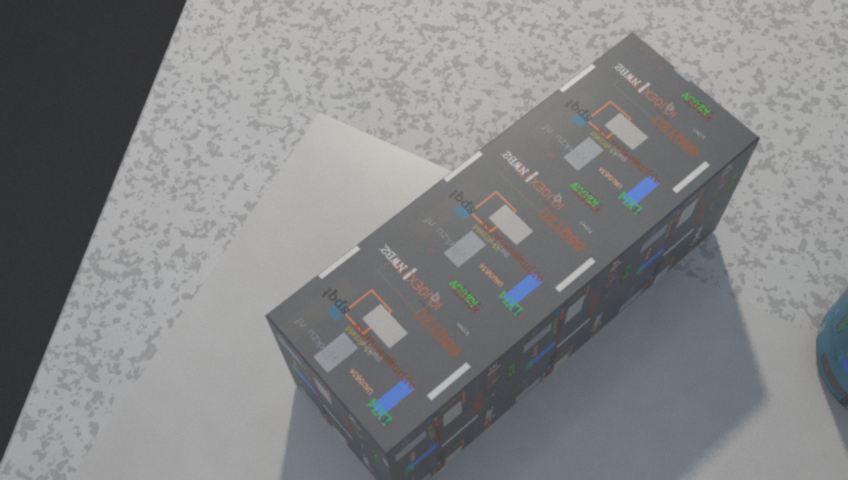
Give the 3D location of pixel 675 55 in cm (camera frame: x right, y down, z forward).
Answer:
(12.7, -9.3, 52.5)

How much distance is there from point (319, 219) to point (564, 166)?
0.14 meters

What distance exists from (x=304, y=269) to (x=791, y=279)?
8.71 inches

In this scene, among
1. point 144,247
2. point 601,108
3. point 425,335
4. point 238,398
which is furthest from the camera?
point 144,247

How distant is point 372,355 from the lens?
372 millimetres

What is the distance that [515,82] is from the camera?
0.52 metres

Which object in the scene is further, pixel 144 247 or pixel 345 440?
pixel 144 247

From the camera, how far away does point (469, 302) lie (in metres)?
0.38

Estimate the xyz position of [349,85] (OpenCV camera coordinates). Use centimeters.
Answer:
(-3.8, -7.8, 52.3)

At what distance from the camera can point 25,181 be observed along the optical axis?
1.27 metres

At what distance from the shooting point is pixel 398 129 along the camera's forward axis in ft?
1.68

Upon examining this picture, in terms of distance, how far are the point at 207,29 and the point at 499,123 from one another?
16.2 cm

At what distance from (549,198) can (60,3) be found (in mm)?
1163

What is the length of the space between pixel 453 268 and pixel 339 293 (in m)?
0.04

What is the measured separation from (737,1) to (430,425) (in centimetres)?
30.1

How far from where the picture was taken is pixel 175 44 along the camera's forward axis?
538 millimetres

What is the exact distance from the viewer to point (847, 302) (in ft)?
1.36

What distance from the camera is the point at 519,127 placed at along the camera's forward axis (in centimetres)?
41.2

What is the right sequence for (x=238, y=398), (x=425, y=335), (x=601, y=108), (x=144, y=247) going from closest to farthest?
(x=425, y=335)
(x=601, y=108)
(x=238, y=398)
(x=144, y=247)

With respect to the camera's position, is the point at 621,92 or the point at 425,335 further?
the point at 621,92

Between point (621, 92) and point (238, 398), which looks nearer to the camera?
point (621, 92)

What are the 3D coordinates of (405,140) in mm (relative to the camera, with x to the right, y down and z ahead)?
(-9, -49, 508)

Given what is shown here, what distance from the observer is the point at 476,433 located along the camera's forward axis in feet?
1.42
